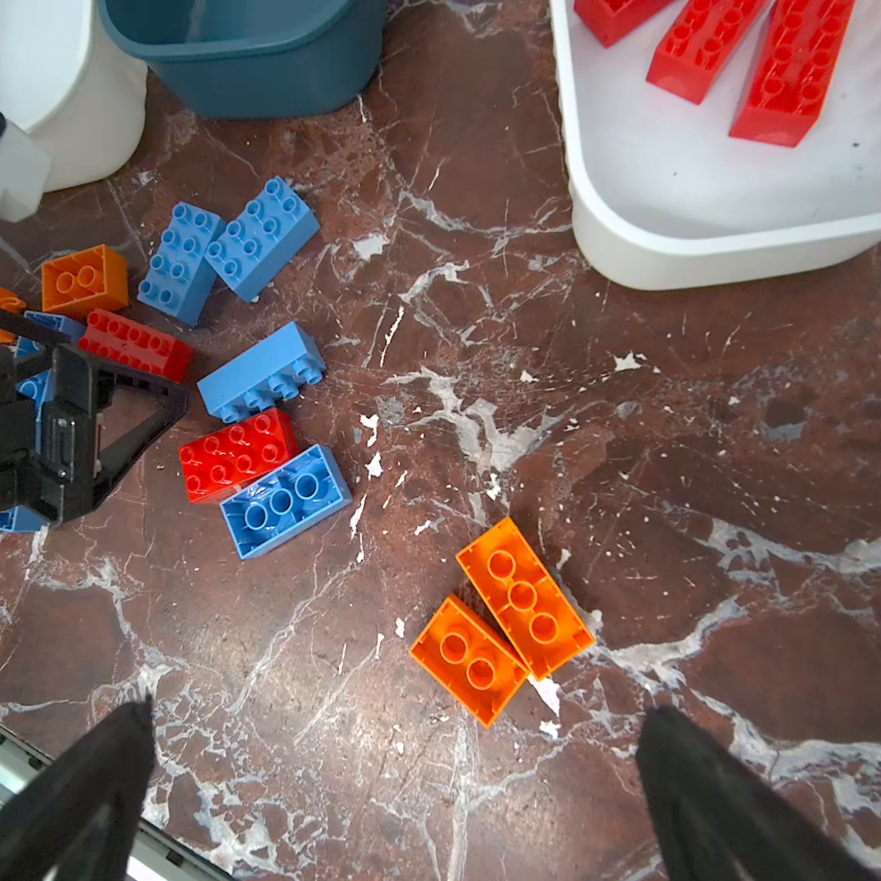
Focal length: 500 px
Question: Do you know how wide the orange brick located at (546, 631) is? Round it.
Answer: approximately 3 cm

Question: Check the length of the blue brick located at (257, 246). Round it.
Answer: approximately 6 cm

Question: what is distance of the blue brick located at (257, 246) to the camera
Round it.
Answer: approximately 29 cm

